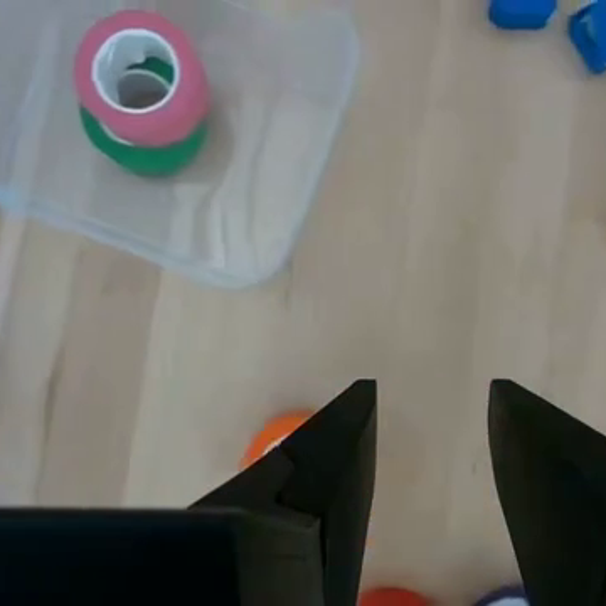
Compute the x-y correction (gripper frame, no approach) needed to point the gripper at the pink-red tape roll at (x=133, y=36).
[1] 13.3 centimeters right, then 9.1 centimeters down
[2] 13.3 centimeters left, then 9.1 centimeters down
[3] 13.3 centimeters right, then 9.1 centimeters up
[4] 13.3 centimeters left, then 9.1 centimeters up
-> 4
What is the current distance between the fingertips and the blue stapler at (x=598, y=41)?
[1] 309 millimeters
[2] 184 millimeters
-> 1
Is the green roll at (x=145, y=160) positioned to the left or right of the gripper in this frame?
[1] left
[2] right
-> 1
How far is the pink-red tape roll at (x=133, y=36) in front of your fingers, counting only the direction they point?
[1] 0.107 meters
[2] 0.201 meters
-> 2
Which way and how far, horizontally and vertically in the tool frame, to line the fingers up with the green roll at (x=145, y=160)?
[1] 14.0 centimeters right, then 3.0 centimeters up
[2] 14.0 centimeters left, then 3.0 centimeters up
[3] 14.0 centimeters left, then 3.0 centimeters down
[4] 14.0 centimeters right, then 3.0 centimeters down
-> 2
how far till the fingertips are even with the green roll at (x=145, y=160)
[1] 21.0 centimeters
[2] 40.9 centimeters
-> 1
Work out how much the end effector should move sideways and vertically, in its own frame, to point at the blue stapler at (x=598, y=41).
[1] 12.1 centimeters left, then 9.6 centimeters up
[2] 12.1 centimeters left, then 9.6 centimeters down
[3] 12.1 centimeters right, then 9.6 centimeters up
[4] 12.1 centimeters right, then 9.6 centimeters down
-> 3
